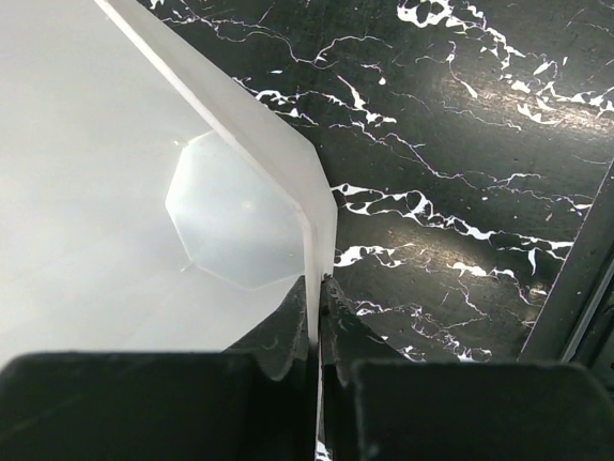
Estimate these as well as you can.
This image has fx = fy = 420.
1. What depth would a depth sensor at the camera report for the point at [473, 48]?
333 millimeters
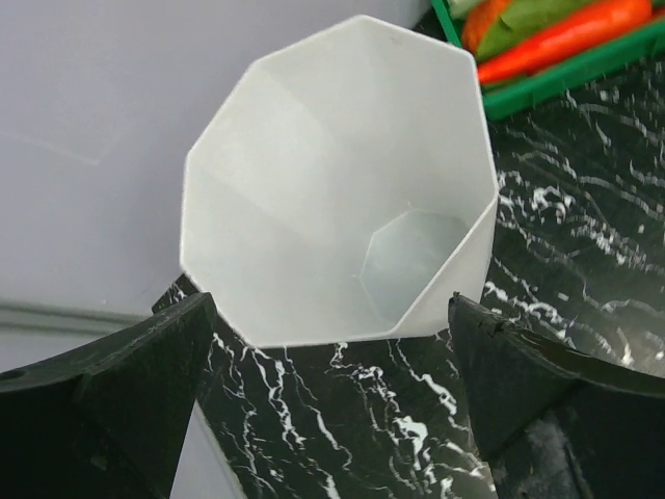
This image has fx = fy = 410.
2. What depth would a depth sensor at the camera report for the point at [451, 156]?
358 millimeters
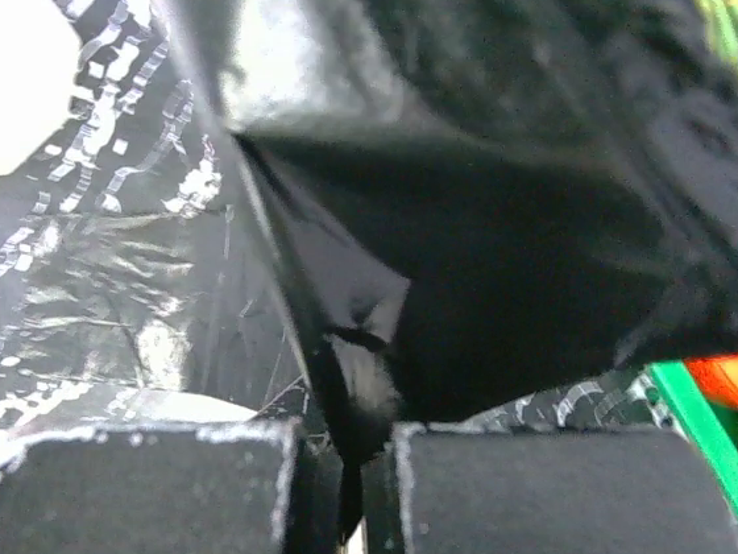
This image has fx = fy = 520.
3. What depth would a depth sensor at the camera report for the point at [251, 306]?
324 millimeters
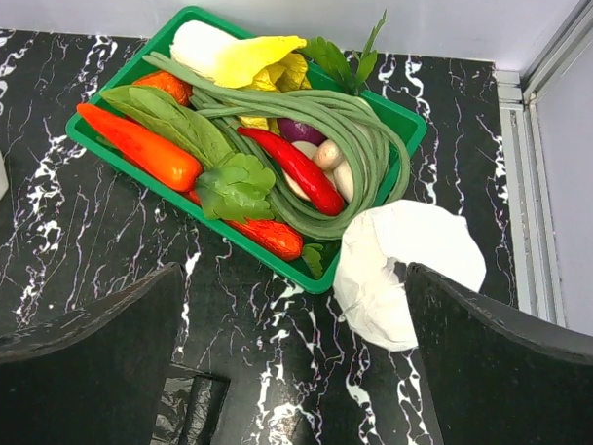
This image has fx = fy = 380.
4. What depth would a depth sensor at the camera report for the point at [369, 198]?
395 millimeters
